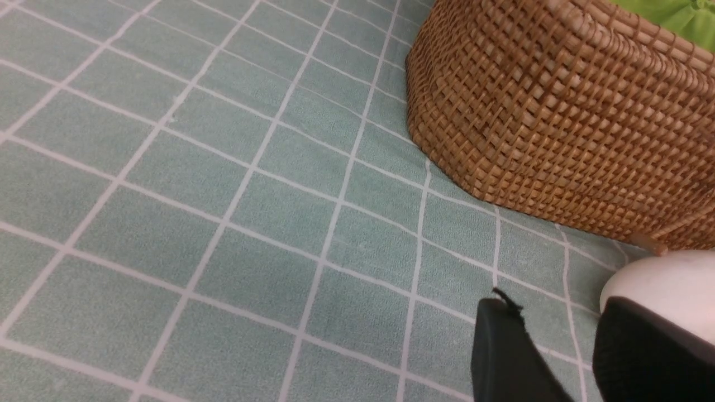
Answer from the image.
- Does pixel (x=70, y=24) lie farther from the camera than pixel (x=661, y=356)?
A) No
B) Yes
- B
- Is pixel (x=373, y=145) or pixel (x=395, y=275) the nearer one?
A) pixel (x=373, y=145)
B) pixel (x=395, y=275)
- B
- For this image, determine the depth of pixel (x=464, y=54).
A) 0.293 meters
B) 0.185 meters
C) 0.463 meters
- A
